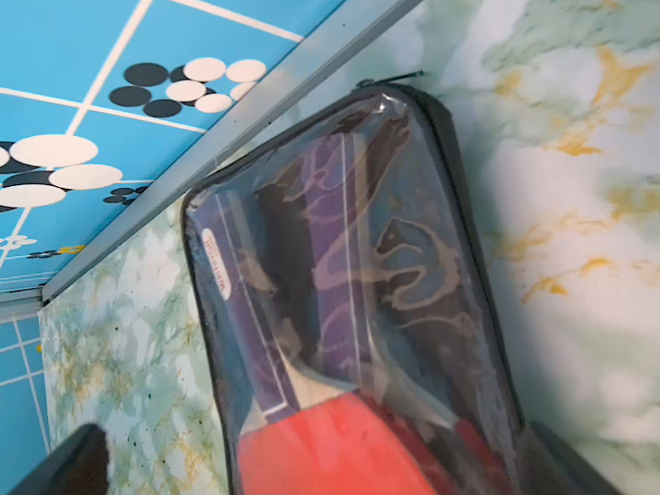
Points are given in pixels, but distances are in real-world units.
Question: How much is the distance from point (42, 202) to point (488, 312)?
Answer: 38.0 centimeters.

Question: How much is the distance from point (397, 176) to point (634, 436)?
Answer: 9.5 centimeters.

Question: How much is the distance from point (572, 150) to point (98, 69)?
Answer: 21.8 centimeters.

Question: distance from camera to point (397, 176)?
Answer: 15.6 centimeters.

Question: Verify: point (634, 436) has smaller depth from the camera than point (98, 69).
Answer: Yes.

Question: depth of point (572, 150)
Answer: 14.2 centimeters.

